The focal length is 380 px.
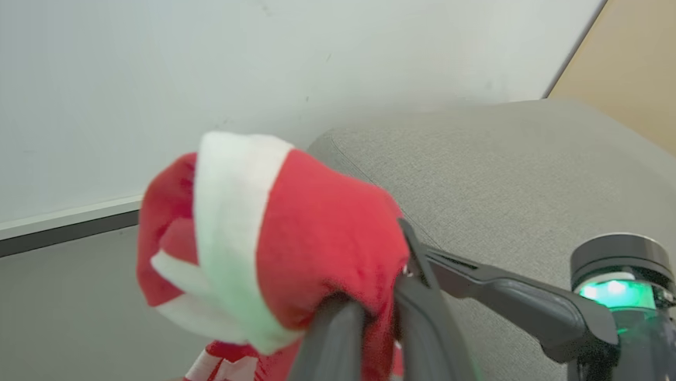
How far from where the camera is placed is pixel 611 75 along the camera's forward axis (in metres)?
1.379

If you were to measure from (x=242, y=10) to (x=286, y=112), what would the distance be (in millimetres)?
237

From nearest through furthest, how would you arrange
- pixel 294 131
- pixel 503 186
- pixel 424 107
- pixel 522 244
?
pixel 522 244
pixel 503 186
pixel 294 131
pixel 424 107

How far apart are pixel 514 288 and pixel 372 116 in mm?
916

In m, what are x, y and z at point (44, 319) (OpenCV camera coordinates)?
(-0.454, 0.199, 0.605)

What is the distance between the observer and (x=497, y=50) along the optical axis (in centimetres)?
117.2

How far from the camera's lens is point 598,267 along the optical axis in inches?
6.36

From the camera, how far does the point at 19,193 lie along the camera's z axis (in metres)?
0.621

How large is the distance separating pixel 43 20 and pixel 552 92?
5.539 ft

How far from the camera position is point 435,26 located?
93.9cm

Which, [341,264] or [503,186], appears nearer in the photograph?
[341,264]

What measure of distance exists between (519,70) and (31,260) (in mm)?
1481

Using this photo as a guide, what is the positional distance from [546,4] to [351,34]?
791 millimetres

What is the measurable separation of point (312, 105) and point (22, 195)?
54.5 centimetres

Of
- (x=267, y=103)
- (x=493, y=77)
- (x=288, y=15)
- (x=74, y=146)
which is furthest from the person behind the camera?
(x=493, y=77)

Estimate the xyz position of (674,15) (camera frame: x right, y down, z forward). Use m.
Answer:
(1.168, -0.610, 1.191)

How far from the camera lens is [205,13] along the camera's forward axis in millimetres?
616

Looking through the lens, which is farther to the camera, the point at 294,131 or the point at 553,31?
the point at 553,31

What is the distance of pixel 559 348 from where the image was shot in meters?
0.133

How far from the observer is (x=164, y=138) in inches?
27.99

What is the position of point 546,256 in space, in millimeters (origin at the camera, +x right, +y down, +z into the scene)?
(267, 84, 462)

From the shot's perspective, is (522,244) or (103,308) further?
(103,308)

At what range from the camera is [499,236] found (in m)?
0.478
